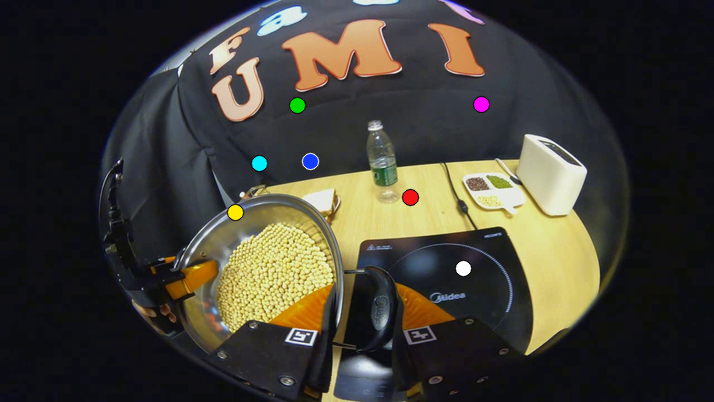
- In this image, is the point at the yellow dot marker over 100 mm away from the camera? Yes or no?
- Yes
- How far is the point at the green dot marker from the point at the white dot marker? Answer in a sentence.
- Taking depth into account, the point at the green dot marker and the point at the white dot marker are 679 mm apart.
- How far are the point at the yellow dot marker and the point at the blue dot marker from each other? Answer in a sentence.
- A string stretched from the point at the yellow dot marker to the point at the blue dot marker would measure 502 mm.
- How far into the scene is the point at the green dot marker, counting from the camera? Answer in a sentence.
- In this image, the depth of the point at the green dot marker is roughly 503 mm.
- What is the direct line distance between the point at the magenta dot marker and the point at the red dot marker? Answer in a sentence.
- The direct distance between the point at the magenta dot marker and the point at the red dot marker works out to 489 mm.
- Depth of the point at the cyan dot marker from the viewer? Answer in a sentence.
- In this image, the depth of the point at the cyan dot marker is roughly 704 mm.
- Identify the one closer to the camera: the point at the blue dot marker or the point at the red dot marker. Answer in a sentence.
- Looking at the point at the blue dot marker and the point at the red dot marker, the camera sits closer to the point at the red dot marker.
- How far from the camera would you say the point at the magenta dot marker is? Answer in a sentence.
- The image puts the point at the magenta dot marker at a depth of 415 mm.
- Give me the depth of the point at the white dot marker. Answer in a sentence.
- The scene depth at the point at the white dot marker is 207 mm.
